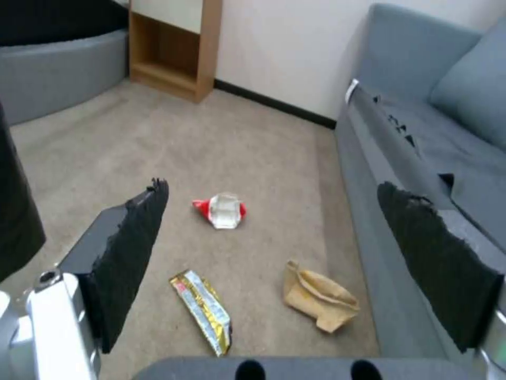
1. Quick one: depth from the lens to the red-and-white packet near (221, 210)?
76.0 centimetres
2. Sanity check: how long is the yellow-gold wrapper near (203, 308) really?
18.1 centimetres
